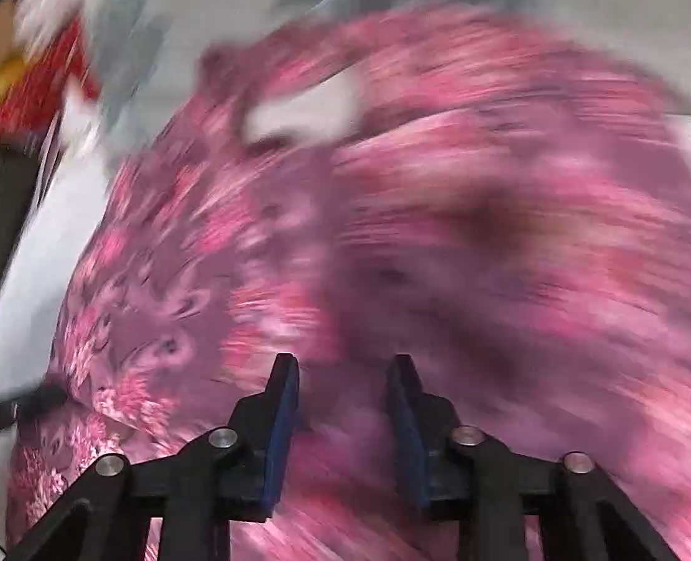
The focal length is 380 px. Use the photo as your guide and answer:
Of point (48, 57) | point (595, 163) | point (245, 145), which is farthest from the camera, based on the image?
point (48, 57)

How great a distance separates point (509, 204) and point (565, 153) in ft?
0.11

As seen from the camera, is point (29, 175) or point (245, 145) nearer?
point (245, 145)

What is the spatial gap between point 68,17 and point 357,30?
0.56 m

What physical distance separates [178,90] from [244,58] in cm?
7.3

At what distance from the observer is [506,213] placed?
14.0 cm

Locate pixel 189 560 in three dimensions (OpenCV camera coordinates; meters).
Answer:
(-0.024, 0.045, 0.045)

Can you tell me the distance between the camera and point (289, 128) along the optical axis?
0.19 meters

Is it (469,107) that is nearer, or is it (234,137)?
(469,107)

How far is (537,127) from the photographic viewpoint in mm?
139

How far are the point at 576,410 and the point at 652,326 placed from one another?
1.71 inches

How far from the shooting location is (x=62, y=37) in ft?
1.29

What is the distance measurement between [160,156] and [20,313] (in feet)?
0.89

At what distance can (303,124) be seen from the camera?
0.623 ft

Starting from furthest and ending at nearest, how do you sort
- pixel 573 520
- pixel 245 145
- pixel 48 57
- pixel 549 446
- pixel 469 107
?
pixel 48 57 > pixel 245 145 > pixel 469 107 > pixel 549 446 > pixel 573 520

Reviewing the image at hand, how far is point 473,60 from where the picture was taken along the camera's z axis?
14.8 centimetres

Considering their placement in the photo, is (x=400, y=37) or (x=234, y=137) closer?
(x=400, y=37)

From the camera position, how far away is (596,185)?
0.13m

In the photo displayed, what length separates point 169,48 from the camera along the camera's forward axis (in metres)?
0.22

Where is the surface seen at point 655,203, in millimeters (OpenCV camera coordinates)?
(126, -29, 115)

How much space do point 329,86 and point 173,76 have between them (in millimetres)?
134

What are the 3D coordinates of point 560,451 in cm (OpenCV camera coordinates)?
(7.1, 5.8, 10.4)

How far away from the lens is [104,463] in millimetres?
62
